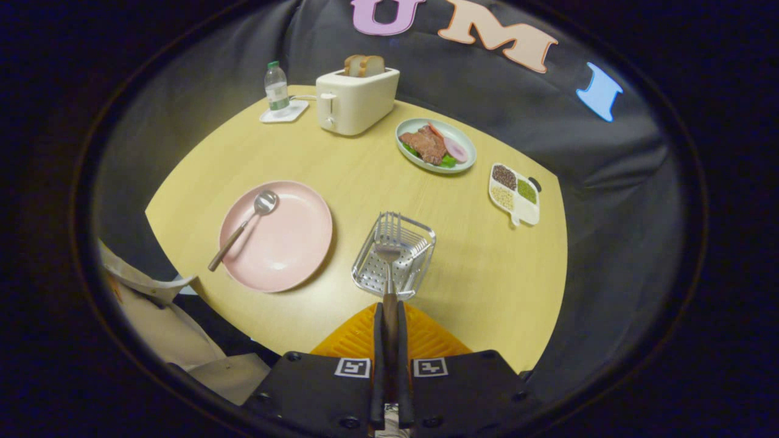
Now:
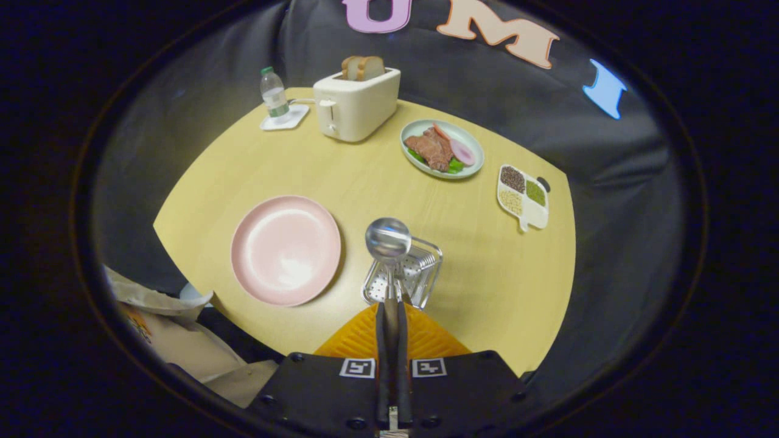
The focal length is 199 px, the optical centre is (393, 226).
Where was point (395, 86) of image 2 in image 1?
[394, 85]
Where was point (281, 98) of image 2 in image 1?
[283, 92]
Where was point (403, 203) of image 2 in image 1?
[396, 194]
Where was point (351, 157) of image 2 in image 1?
[346, 150]
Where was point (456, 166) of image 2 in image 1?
[449, 162]
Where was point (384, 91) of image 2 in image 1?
[383, 90]
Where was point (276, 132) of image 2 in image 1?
[275, 125]
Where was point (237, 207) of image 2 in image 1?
[230, 194]
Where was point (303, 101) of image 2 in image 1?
[303, 97]
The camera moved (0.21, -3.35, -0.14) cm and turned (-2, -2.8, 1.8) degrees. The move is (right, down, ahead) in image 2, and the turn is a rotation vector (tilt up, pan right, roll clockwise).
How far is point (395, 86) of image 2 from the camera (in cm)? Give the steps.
Same point in image 1: (394, 85)
Lens distortion: too large to triangulate
Estimated depth ~ 37.2 cm
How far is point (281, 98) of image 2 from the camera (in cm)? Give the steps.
Same point in image 1: (283, 92)
Lens distortion: too large to triangulate
Estimated depth ~ 35.7 cm
